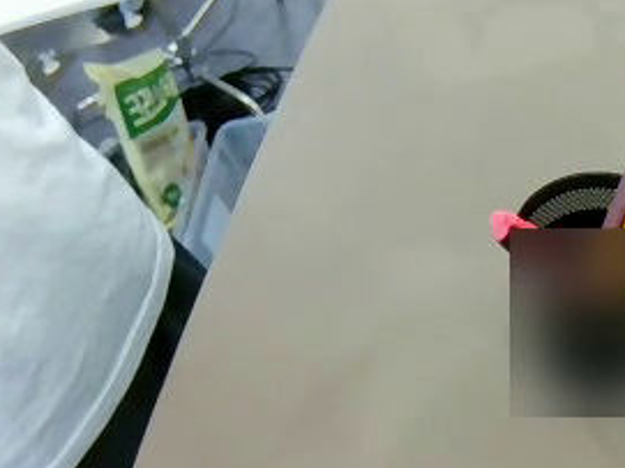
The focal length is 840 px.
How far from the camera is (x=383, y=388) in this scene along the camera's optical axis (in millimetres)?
498

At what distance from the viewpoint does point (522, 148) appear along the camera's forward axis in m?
0.59

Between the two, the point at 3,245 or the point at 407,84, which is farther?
the point at 407,84

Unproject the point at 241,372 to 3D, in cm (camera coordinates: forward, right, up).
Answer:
(54.3, -4.8, -8.9)

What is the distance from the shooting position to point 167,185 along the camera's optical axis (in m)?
1.93

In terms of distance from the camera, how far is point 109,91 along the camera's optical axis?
1831 millimetres

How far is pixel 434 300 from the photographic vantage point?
1.729 ft

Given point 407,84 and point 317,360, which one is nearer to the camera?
point 317,360

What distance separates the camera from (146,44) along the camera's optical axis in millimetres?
2850

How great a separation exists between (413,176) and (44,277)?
0.30 metres

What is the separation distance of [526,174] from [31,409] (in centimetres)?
42.9

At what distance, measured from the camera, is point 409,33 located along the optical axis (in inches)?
28.68

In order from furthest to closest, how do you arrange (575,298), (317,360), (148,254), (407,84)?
(148,254) → (407,84) → (317,360) → (575,298)

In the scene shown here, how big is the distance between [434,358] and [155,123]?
4.937ft

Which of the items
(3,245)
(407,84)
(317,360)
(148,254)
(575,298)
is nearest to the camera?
(575,298)

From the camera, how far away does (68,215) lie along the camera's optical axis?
669mm

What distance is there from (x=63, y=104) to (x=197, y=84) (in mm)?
762

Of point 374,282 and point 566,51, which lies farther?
point 566,51

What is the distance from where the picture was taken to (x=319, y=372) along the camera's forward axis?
1.710ft

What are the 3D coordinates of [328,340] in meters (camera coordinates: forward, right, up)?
(0.535, 0.010, -0.068)

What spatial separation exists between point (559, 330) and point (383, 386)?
0.13 metres

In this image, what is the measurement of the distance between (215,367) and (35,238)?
0.648 ft

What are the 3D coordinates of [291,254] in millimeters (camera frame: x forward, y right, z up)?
(596, -15, -14)
